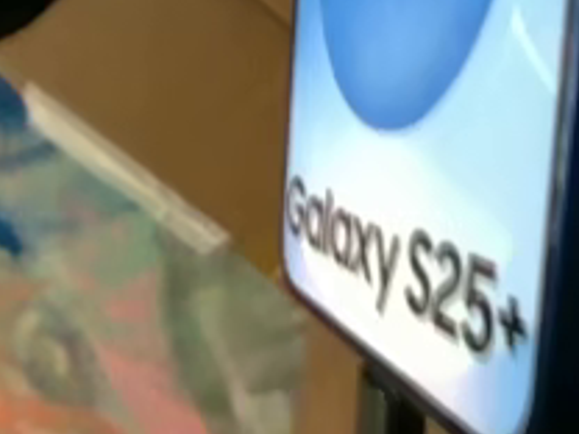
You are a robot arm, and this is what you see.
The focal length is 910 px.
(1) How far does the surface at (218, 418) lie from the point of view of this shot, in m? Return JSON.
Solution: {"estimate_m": 1.06}
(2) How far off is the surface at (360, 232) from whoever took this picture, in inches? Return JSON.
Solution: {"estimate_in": 4}
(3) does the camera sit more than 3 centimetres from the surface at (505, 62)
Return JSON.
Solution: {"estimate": true}
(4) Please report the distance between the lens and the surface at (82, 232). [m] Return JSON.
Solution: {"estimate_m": 0.95}
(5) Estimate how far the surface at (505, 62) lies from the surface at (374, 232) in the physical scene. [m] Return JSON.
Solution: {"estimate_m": 0.03}
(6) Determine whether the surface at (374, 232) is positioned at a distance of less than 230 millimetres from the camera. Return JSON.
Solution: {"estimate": true}
